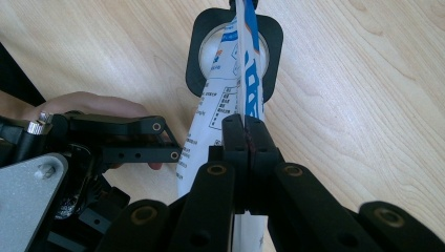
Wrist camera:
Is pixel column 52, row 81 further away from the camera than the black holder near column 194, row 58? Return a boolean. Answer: True
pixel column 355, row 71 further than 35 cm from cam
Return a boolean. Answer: False
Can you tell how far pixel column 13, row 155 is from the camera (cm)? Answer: 11.6
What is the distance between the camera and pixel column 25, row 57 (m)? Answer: 0.272
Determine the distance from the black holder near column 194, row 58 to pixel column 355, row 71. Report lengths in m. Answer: 0.191
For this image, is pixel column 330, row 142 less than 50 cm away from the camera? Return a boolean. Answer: True
